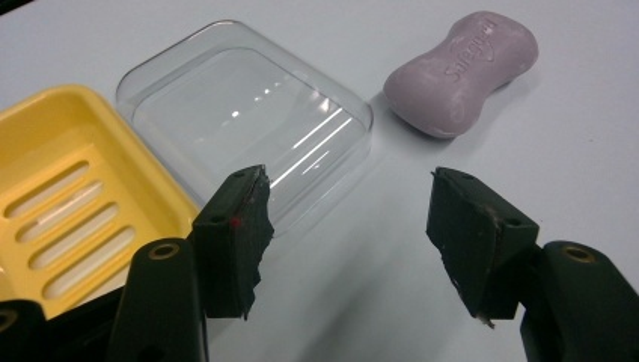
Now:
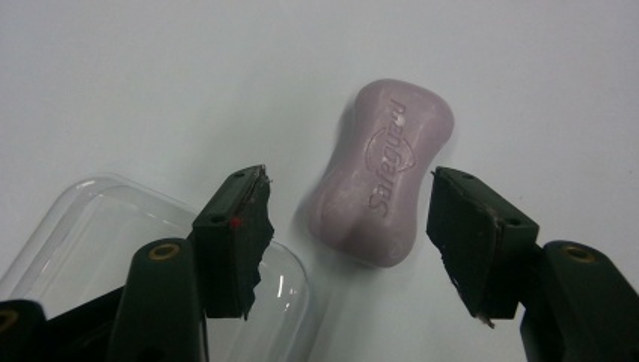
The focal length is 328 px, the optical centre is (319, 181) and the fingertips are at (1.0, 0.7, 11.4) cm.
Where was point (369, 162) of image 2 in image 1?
[453, 49]
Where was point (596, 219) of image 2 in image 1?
out of view
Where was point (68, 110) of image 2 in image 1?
out of view
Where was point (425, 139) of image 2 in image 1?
[508, 50]
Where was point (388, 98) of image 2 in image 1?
[482, 17]
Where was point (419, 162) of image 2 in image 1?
[499, 64]
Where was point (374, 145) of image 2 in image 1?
[461, 41]
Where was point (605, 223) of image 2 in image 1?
out of view
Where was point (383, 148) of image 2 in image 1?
[468, 43]
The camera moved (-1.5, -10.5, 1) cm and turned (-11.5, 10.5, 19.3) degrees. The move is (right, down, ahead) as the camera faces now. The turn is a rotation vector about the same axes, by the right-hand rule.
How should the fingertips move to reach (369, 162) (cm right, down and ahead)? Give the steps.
Same point in image 1: (453, 49)
Lens distortion: small
With the camera's turn undone = (453, 49) rotated by (11.5, -10.5, -19.3) degrees = (334, -57)
Disparity in y = -57 - 162 = -219 px
Pixels from centre = -57 - 181 = -238 px
Depth = (focal length * move down - pixels from centre * move ahead) / disparity = (328 * (-10.5) - (-238) * 1) / (-219) = (-3444 - (-238)) / (-219) = -3206 / (-219) = 14.6 cm
Right of the camera = (x - centre x) * depth / focal length = (369 - 319) * 14.6 / 328 = 2.2 cm
Down from the camera = (y - centre y) * depth / focal length = (162 - 181) * 14.6 / 328 = -0.8 cm
Offset = (right, down, depth) - fingertips = (2.2, -0.8, 14.6) - (1.0, 0.7, 11.4) = (1.2, -1.5, 3.2) cm
Between the fingers? no
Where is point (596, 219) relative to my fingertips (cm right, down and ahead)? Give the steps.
Same point in image 1: out of view, so can't triangulate
Estimated depth ≈ 16.5 cm
Right of the camera ≈ 14.1 cm
Down from the camera ≈ 1.9 cm
Offset = (right, down, depth) - fingertips = (14.1, 1.9, 16.5) - (1.0, 0.7, 11.4) = (13.1, 1.2, 5.1) cm
Between the fingers? no
